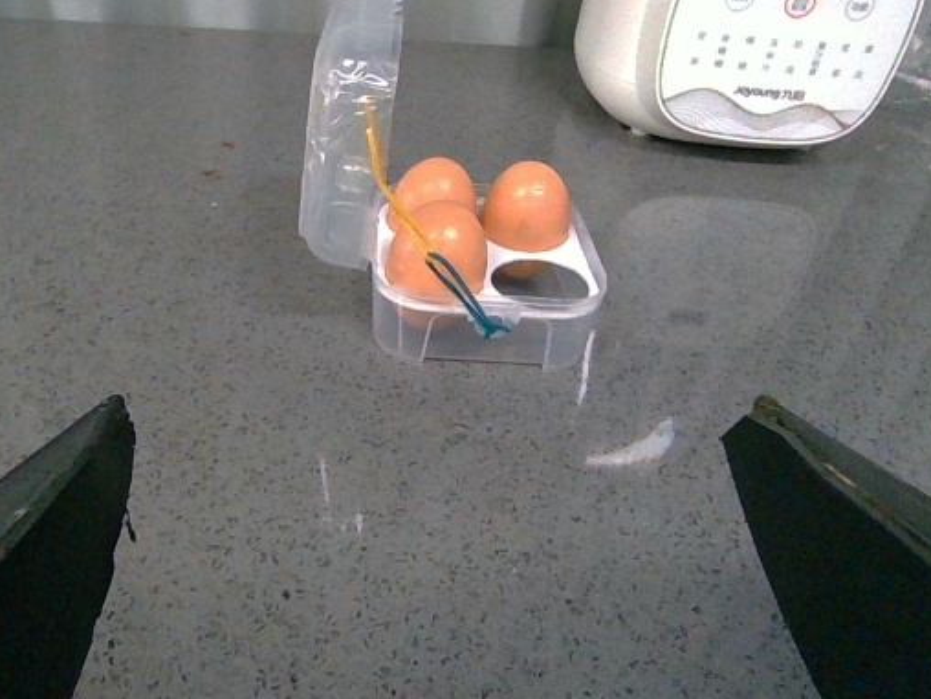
Aligning the TCP with the egg at (437, 177) requires a shift to the right.
The approach depth from the fingertips to the egg at (437, 177) is about 0.23 metres.
